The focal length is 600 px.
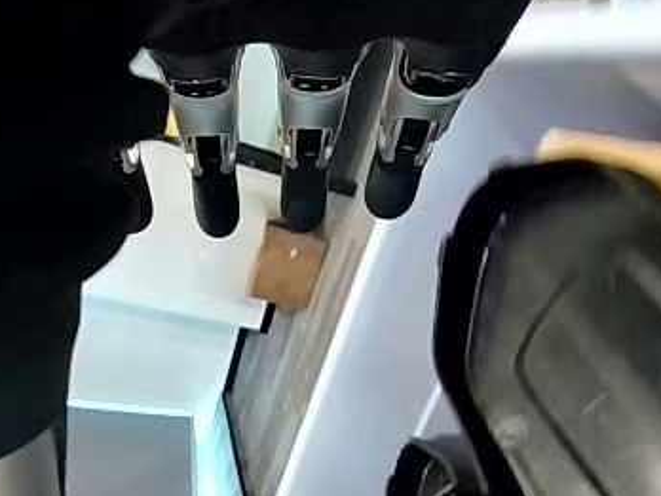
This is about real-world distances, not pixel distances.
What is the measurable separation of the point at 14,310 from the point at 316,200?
128 mm

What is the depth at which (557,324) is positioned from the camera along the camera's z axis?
10.66 inches

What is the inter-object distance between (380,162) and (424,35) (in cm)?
7.7

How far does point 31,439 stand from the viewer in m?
0.062

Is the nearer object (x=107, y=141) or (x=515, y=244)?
(x=107, y=141)

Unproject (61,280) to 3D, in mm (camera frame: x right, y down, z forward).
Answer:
(-27, 3, 58)

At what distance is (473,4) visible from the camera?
0.271 feet

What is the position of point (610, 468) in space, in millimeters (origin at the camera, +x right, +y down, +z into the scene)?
(106, 84, 230)

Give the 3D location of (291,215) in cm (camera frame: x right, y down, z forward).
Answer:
(-1.2, -1.0, 18.3)

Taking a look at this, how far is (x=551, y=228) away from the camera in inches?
11.28

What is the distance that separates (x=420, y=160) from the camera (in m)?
0.159

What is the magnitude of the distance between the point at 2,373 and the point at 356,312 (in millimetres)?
414

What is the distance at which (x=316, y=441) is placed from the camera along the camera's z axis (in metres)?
0.498

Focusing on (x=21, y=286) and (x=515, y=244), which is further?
(x=515, y=244)

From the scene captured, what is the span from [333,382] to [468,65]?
1.329 feet

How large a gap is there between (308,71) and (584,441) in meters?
0.191

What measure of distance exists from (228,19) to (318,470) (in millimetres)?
482

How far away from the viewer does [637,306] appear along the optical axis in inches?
9.32

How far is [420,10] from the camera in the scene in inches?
3.19

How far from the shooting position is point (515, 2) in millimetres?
86
